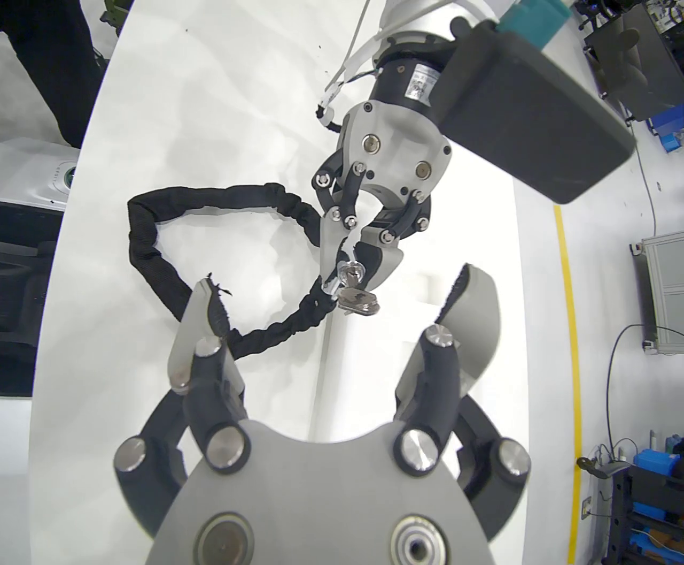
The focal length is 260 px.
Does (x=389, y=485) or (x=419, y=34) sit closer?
(x=389, y=485)

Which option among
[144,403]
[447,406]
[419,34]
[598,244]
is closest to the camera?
[447,406]

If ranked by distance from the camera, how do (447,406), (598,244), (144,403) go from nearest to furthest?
(447,406), (144,403), (598,244)

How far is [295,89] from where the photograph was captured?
0.323 m

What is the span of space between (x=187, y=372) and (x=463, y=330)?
0.087m

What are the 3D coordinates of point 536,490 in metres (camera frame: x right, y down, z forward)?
(1.062, 1.102, 1.182)

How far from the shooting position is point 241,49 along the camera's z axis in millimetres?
305

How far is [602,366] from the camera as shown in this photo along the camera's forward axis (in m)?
1.551

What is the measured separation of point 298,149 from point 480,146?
0.269 m

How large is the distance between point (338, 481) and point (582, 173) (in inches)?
4.78

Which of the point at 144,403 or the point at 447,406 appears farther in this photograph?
the point at 144,403

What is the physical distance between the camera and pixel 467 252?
1.238 feet

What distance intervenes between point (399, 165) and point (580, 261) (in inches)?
85.85

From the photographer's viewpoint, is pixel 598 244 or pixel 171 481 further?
pixel 598 244

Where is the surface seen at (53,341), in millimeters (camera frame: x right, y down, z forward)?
(-245, 59, 213)

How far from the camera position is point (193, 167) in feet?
0.883

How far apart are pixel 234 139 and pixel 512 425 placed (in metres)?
0.547

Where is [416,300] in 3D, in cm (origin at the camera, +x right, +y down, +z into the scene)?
(10.4, 3.2, 30.8)

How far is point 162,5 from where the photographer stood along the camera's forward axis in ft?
0.916

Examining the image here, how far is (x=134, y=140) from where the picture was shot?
0.833 feet

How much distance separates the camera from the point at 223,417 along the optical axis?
65 mm

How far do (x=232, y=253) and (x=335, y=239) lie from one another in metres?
0.147

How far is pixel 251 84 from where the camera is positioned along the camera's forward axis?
0.303 m
